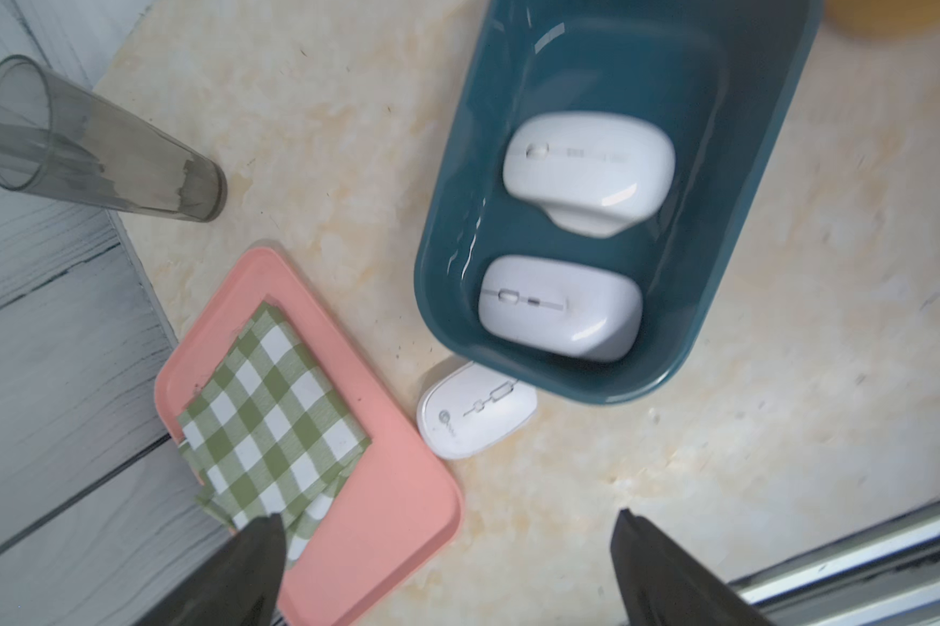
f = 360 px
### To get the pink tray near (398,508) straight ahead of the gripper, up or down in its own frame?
down

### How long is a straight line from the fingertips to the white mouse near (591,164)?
about 22 cm

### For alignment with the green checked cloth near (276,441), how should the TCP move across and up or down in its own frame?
14 cm to the left, 15 cm down

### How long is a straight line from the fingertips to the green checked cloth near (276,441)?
about 27 cm

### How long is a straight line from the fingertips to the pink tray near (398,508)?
about 23 cm

